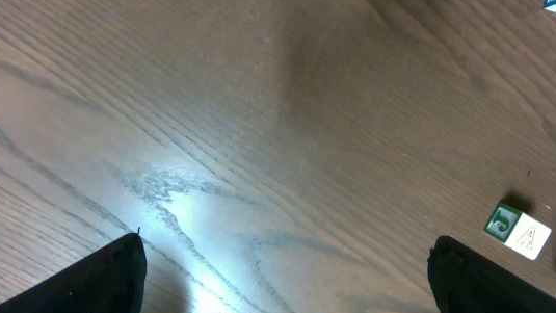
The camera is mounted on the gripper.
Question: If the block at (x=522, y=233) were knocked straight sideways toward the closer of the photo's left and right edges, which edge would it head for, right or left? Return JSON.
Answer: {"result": "right"}

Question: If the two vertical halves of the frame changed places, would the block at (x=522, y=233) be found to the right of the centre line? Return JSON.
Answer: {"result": "no"}

